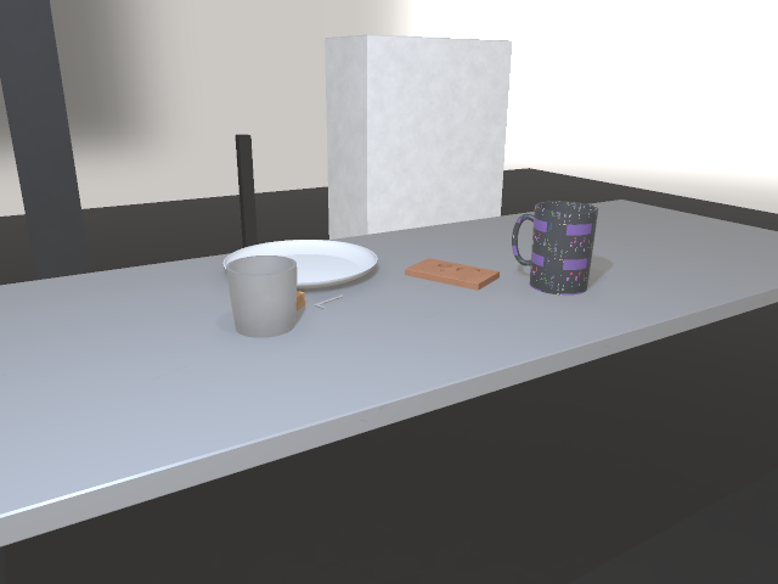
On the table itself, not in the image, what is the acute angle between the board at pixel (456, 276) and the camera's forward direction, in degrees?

56°

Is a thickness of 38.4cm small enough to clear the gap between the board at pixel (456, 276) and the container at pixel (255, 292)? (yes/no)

No

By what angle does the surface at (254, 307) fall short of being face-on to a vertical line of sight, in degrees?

86°

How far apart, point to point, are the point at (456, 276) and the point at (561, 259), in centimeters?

17.4cm

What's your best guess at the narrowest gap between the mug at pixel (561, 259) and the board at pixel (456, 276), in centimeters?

3.5cm

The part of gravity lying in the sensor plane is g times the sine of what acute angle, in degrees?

71°

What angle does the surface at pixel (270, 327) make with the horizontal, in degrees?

84°

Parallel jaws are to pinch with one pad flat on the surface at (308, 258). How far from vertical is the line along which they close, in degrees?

1°

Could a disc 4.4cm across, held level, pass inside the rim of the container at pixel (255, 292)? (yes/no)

Yes

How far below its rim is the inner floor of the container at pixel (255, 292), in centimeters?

8.5cm

